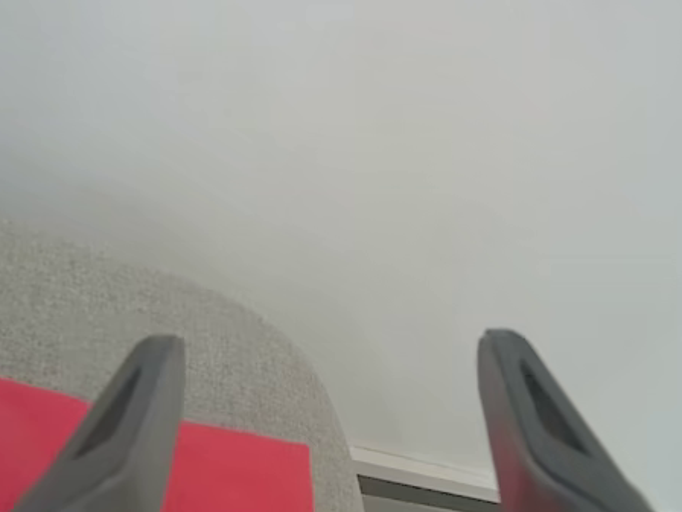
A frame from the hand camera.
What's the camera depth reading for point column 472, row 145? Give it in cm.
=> approximately 40.2 centimeters
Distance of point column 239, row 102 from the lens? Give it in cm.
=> approximately 36.8 centimeters
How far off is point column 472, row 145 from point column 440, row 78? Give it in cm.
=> approximately 4.5 centimeters
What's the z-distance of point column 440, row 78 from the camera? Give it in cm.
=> approximately 37.5 centimeters
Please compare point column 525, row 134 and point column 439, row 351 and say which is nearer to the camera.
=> point column 525, row 134
